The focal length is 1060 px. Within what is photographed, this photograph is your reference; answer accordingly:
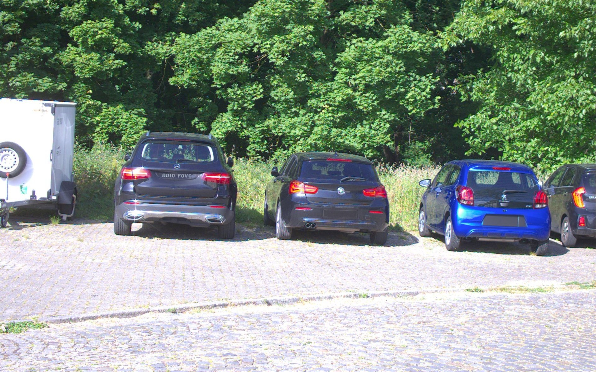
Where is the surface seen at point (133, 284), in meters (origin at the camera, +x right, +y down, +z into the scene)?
(-1.75, 1.09, 11.41)

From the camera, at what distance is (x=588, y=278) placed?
47.0ft

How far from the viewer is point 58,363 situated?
7.23m

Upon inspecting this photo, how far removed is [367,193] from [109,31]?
14177mm

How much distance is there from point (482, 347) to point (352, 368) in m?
1.63

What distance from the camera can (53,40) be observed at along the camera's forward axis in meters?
28.2

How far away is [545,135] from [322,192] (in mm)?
14706

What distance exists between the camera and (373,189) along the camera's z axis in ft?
53.4

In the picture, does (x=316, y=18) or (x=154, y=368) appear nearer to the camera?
(x=154, y=368)

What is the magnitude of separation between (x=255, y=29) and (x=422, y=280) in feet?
60.2

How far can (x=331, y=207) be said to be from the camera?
16134mm

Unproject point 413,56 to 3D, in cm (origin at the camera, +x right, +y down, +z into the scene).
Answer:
(319, -341, 2906)

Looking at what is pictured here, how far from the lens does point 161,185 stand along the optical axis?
15.8 metres

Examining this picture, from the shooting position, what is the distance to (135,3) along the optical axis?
3399 cm

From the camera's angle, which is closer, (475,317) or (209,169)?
(475,317)

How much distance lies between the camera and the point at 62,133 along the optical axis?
1725 cm

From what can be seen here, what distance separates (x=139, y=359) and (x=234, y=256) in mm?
6712

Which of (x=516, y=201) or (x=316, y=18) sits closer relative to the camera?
(x=516, y=201)

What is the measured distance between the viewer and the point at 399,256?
15.5 m

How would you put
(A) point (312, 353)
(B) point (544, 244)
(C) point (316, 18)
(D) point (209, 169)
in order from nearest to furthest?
(A) point (312, 353)
(D) point (209, 169)
(B) point (544, 244)
(C) point (316, 18)

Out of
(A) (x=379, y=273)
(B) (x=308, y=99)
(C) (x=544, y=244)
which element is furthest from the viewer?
(B) (x=308, y=99)

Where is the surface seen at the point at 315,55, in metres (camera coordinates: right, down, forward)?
(0.53, -3.41, 28.92)

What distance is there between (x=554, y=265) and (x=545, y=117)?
13.2 meters
